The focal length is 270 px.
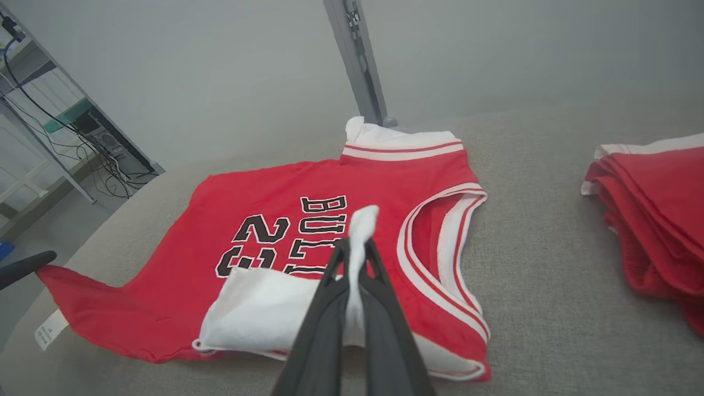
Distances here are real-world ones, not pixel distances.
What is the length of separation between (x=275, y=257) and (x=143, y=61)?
86.9 centimetres

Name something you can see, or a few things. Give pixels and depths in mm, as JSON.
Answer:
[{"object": "jersey", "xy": [264, 192], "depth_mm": 379}]

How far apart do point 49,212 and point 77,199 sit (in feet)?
0.62

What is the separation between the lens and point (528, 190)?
255 millimetres

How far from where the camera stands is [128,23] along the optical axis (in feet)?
2.27

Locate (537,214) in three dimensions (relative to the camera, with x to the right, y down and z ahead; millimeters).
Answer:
(163, -4, 234)

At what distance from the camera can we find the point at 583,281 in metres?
0.19

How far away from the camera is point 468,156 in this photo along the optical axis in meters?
0.32

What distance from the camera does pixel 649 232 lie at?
162 mm

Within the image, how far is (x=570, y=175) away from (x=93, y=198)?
2.23 meters

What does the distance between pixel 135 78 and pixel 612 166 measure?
3.768ft

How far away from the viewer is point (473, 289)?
0.21 m

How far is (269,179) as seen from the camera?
1.339 ft

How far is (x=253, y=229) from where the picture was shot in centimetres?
33.2

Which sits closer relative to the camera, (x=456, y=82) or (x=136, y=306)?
(x=136, y=306)

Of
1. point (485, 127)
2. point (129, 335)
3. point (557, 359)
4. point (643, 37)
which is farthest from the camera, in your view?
point (643, 37)

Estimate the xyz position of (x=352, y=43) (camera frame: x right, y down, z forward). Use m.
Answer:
(0.005, -0.396, 0.607)

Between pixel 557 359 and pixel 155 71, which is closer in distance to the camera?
pixel 557 359
